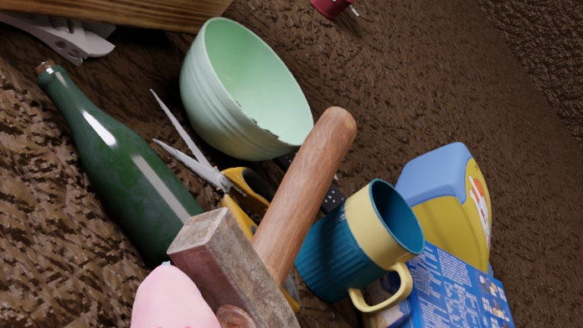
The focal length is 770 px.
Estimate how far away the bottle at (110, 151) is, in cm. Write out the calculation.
Edges: (39, 65), (175, 236)
Physical size parallel to the image plane ≈ 16.5 cm
Apparent size = √((175 − 39)² + (236 − 65)²) = 218 px
Distance from the camera = focal length × physical size / apparent size = 770 × 16.5 / 218 = 58.3 cm
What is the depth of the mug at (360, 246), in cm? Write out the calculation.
Edges: (309, 289), (412, 210)
Physical size parallel to the image plane ≈ 12.6 cm
Apparent size = √((412 − 309)² + (289 − 210)²) = 130 px
Distance from the camera = focal length × physical size / apparent size = 770 × 12.6 / 130 = 74.6 cm
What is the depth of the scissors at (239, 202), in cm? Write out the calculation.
Edges: (150, 90), (298, 310)
Physical size parallel to the image plane ≈ 22.7 cm
Apparent size = √((298 − 150)² + (310 − 90)²) = 265 px
Distance from the camera = focal length × physical size / apparent size = 770 × 22.7 / 265 = 66.0 cm
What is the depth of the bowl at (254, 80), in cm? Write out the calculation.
Edges: (186, 53), (303, 141)
Physical size parallel to the image plane ≈ 14.4 cm
Apparent size = √((303 − 186)² + (141 − 53)²) = 146 px
Distance from the camera = focal length × physical size / apparent size = 770 × 14.4 / 146 = 75.9 cm
